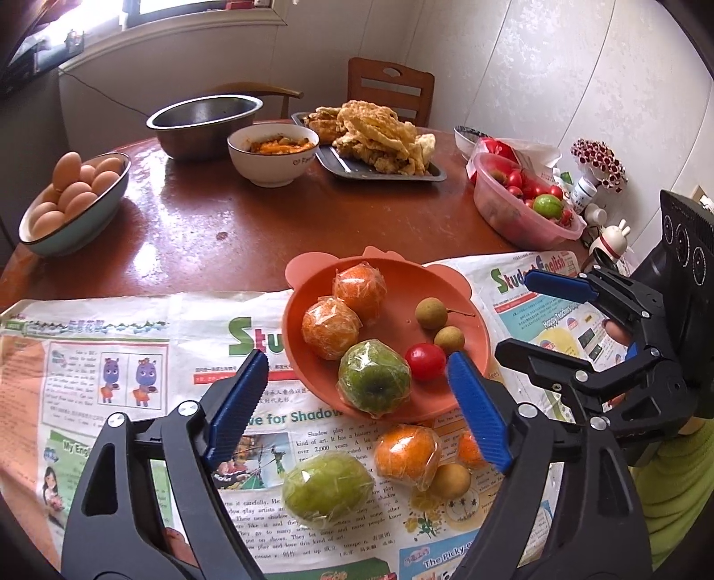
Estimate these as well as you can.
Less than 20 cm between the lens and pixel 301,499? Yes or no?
yes
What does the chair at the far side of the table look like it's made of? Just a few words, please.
Brown wood
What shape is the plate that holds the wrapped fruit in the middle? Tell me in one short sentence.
It is round with small ear-like bumps along its rim, like an animal's head.
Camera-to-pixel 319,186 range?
Along the camera's viewing axis, pixel 319,186 is 33.6 cm out.
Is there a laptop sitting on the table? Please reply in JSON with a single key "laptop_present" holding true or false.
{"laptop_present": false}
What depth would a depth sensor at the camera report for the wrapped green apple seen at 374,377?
The camera sees the wrapped green apple seen at 374,377 at a depth of 14.0 cm.
